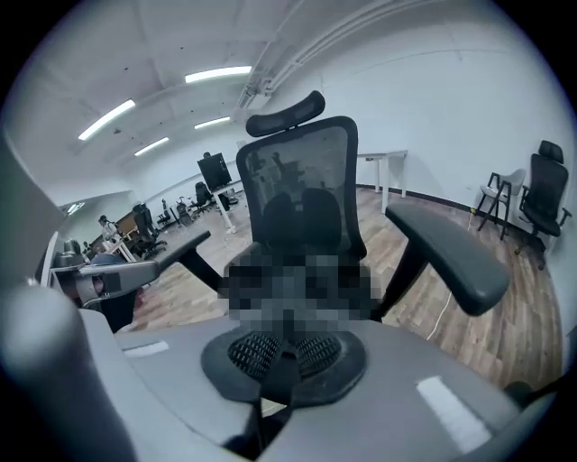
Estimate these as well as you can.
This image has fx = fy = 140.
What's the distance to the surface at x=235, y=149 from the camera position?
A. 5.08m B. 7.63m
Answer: A
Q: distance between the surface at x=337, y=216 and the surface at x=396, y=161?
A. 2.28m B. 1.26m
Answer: A
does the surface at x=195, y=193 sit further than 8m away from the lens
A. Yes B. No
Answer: B
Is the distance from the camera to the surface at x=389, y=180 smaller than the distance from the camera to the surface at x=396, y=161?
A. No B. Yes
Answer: A
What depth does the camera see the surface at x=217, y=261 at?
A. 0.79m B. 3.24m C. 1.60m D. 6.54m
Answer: C
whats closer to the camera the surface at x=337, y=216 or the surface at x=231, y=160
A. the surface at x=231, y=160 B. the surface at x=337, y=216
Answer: B
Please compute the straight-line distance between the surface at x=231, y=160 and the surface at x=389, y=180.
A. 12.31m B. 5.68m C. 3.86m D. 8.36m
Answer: B
